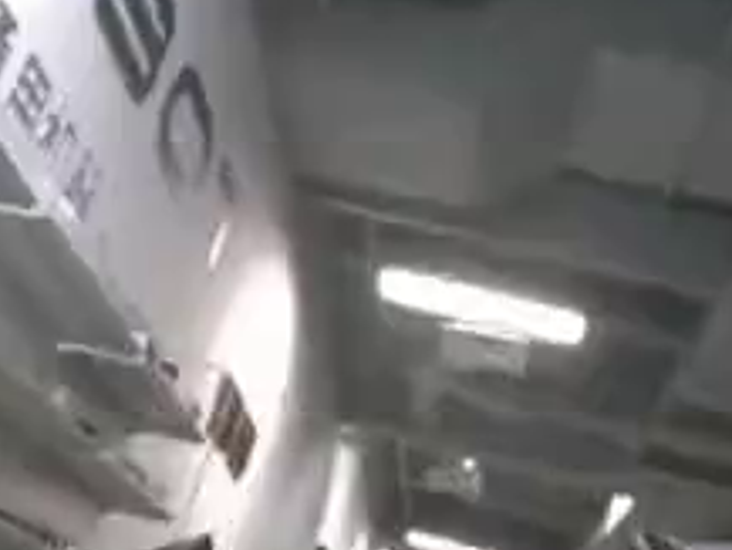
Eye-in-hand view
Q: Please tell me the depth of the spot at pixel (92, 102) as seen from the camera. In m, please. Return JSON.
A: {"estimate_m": 3.86}
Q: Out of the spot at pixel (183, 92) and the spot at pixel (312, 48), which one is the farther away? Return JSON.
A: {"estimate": "spot at pixel (312, 48)"}
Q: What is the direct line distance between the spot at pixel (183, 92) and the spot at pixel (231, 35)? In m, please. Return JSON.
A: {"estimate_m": 0.47}
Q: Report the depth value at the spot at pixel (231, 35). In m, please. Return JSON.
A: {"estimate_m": 5.05}
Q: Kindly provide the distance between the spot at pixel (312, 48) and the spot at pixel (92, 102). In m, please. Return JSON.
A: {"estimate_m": 2.14}
